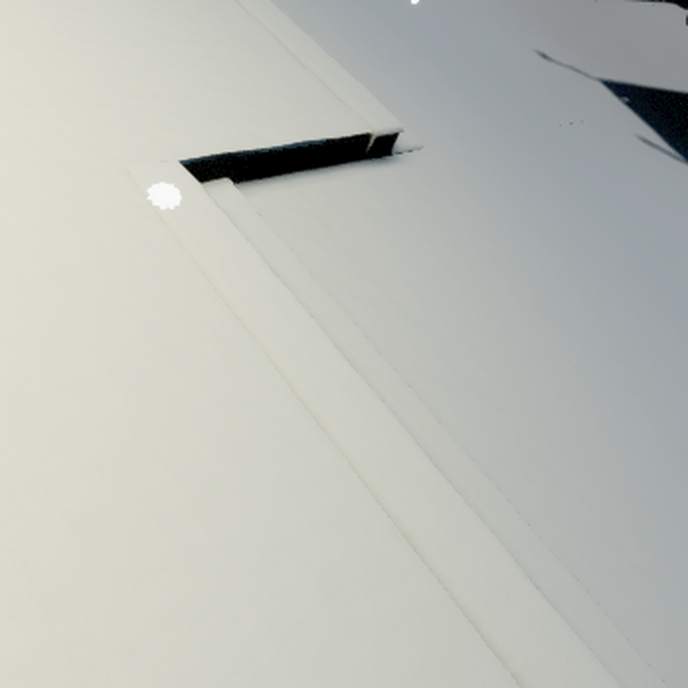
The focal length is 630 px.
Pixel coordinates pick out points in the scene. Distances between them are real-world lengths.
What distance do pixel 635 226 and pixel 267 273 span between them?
409 cm

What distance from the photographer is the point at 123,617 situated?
6.92ft

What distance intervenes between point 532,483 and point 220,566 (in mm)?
1827

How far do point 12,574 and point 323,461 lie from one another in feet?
3.92

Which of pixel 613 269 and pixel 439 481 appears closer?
pixel 439 481

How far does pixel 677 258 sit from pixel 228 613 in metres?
5.22

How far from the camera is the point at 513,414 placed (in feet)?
12.2

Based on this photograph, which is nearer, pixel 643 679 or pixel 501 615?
pixel 501 615

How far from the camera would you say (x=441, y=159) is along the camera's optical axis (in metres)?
5.40

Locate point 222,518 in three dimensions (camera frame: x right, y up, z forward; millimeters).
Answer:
(-457, -656, 2429)

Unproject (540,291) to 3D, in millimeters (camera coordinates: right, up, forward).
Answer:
(1443, 391, 4593)

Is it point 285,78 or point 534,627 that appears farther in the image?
point 285,78

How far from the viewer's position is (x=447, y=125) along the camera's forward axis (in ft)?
19.2

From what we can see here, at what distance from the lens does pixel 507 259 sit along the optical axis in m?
4.72

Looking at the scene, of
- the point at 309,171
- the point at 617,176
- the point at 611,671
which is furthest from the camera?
the point at 617,176

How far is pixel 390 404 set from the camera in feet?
10.9

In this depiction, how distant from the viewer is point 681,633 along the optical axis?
3.13 m

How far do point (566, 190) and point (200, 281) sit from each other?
403 centimetres

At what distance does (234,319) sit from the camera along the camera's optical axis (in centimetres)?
308

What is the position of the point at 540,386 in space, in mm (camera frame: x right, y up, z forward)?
(1227, -257, 3928)

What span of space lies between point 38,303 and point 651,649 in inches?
126

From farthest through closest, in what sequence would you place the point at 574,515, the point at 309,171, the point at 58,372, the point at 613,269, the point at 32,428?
the point at 613,269 → the point at 309,171 → the point at 574,515 → the point at 58,372 → the point at 32,428

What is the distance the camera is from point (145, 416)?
2589 mm
